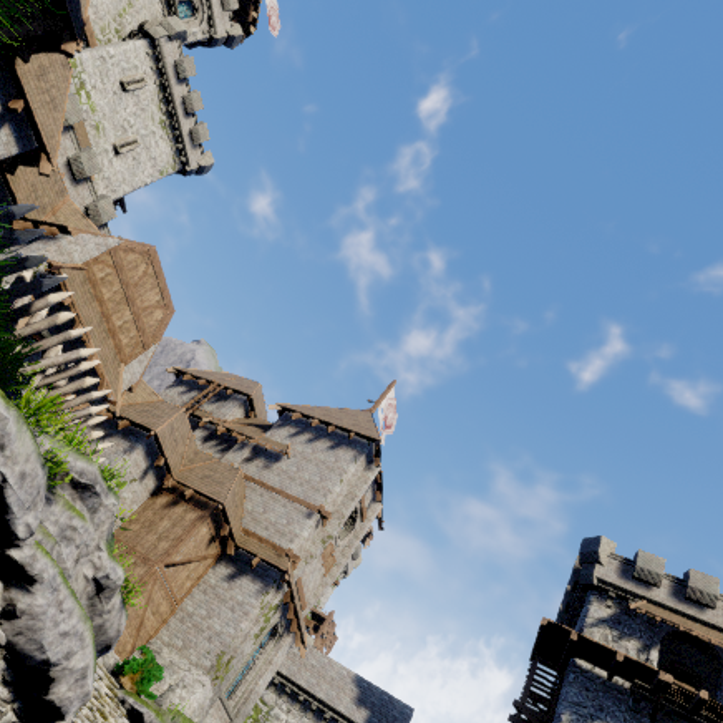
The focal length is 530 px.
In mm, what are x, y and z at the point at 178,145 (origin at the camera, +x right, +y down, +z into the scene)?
(-15725, -18274, 43836)

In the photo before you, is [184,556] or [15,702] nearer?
[15,702]

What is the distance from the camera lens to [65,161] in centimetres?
3025

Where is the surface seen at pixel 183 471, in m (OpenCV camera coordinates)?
(-8.62, 5.32, 24.41)

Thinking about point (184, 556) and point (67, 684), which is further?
point (184, 556)

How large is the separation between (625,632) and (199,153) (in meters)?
46.4

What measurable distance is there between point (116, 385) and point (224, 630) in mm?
11090

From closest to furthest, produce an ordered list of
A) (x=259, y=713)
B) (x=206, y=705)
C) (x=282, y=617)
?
(x=206, y=705) → (x=282, y=617) → (x=259, y=713)

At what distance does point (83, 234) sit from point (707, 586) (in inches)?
1391

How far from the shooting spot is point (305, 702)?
33.9 m

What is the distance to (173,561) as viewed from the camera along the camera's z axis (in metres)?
20.8

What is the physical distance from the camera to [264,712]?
33395 millimetres

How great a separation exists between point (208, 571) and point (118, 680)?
240 inches

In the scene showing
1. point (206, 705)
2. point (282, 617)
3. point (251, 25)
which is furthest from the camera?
point (251, 25)

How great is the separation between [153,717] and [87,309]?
14041mm

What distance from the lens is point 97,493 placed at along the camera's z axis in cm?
1029

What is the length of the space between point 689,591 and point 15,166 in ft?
122

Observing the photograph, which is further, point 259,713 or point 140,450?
point 259,713

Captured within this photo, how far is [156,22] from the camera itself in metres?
41.7

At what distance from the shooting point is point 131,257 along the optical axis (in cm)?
1913

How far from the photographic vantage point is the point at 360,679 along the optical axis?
34.7 m

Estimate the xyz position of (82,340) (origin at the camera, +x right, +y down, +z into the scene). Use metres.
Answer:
(-9.74, -0.69, 17.37)

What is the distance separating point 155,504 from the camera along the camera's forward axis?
22.7 m
